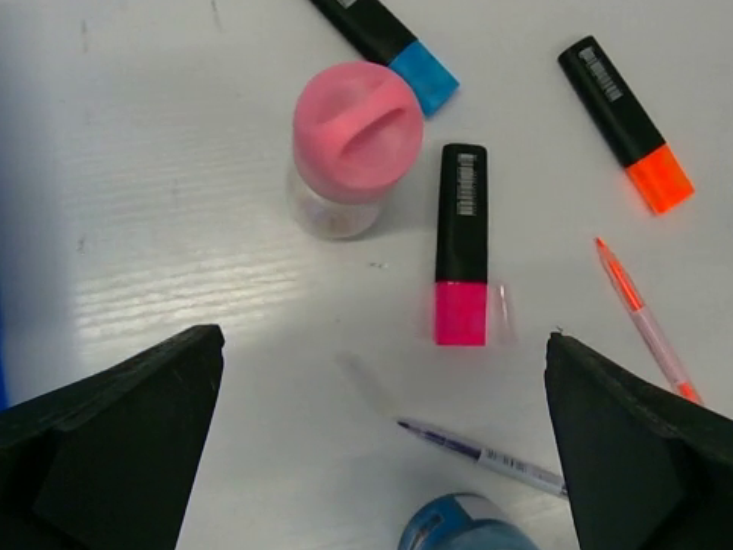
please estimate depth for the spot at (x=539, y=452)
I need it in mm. 312 mm
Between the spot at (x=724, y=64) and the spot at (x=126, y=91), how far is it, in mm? 334 mm
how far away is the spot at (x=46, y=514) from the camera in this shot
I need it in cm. 8.2 cm
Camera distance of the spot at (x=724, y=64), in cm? 33.8 cm
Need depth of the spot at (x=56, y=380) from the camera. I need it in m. 0.290 m
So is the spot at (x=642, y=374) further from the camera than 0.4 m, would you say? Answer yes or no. No
